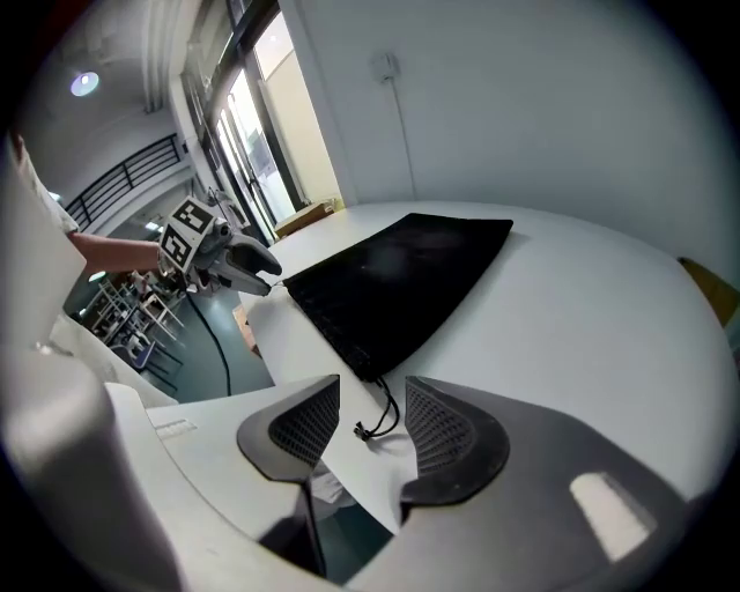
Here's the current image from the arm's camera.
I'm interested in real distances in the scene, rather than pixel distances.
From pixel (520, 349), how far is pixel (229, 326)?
The distance is about 2.42 metres.
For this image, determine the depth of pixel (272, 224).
Estimated at 2.23 metres.
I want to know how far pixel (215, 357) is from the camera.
Roughly 1.38 metres from the viewpoint.
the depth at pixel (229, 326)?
Around 1.70 metres.
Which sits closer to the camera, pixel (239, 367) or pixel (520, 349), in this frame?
Going with pixel (520, 349).
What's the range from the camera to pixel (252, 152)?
Maybe 1.48 metres.
